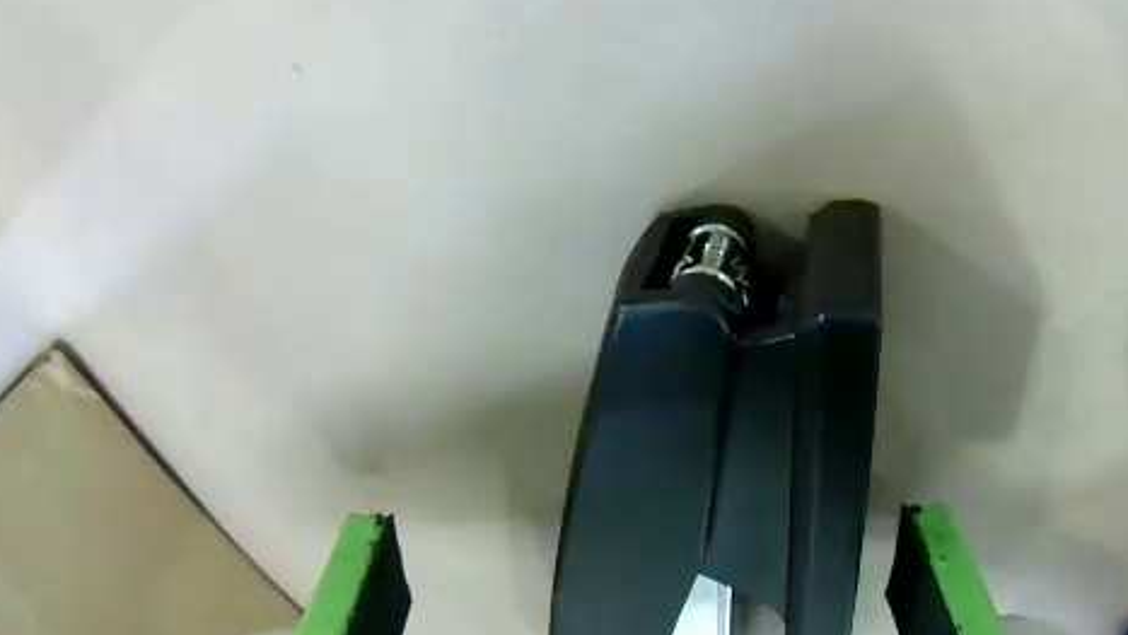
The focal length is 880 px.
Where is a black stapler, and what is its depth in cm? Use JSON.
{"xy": [728, 428], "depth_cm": 11.0}
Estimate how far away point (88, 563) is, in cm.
15.0
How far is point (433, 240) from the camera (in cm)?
13.7
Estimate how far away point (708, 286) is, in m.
0.11
